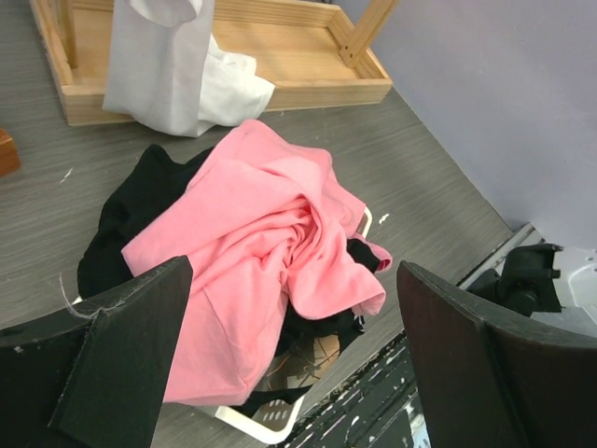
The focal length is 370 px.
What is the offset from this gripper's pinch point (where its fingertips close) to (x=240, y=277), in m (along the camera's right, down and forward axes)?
(-0.039, 0.020, 0.107)

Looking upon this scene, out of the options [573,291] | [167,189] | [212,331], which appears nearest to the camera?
[212,331]

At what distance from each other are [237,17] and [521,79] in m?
0.552

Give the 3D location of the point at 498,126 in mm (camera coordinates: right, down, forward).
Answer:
(411, -204, 745)

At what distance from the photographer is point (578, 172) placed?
672 millimetres

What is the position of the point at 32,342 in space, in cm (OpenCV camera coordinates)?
(-4.6, 2.0, 6.3)

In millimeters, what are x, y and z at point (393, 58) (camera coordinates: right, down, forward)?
(224, -396, 860)

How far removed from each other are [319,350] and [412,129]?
1.894ft

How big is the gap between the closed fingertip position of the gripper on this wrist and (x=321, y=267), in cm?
17.4

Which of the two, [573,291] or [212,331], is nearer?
[212,331]

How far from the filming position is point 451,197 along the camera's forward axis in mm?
703

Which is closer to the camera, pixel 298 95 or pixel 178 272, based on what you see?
pixel 178 272

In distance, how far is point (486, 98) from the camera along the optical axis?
742 mm

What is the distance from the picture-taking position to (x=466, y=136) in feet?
2.623

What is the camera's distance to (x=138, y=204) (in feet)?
1.010

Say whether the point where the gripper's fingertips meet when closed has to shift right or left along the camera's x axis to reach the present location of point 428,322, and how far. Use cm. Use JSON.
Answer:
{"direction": "right", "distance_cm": 4.3}

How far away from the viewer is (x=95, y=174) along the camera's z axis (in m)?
0.440

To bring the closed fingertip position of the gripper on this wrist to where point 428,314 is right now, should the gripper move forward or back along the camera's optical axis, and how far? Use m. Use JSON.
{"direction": "back", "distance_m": 0.035}

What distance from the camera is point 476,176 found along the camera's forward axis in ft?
2.672

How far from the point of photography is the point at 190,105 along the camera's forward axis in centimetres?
46.0

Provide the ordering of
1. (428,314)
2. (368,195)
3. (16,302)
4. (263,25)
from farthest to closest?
1. (263,25)
2. (368,195)
3. (16,302)
4. (428,314)

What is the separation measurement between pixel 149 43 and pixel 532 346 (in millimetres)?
388

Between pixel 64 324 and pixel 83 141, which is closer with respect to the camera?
pixel 64 324

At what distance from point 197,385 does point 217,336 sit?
35 mm

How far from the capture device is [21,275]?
1.174 ft

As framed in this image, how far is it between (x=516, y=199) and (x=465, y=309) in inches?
31.51

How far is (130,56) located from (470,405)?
15.81 inches
